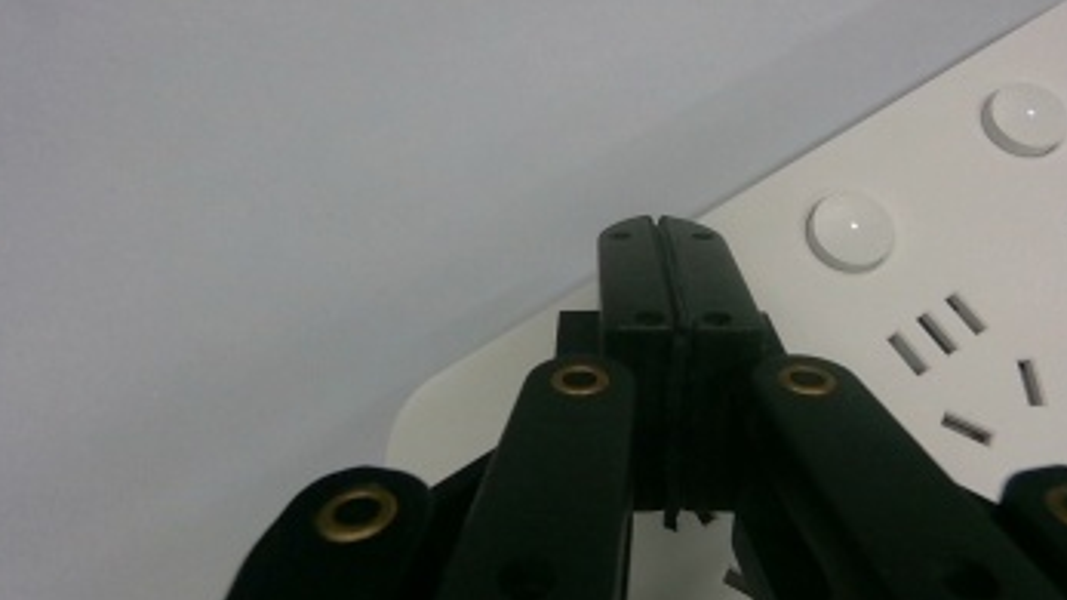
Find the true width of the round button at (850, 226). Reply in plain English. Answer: Around 1.4 centimeters across.
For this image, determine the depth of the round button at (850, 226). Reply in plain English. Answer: Looks like 11.4 centimeters.
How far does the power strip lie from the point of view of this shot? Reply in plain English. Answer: 11.4 centimeters from the camera.
